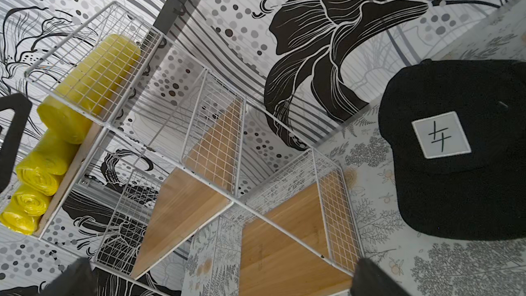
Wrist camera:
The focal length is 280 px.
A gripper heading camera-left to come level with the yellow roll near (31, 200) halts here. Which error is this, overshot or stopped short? stopped short
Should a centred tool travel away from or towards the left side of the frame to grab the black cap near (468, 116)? away from
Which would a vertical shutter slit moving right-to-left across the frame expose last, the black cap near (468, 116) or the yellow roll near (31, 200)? the yellow roll
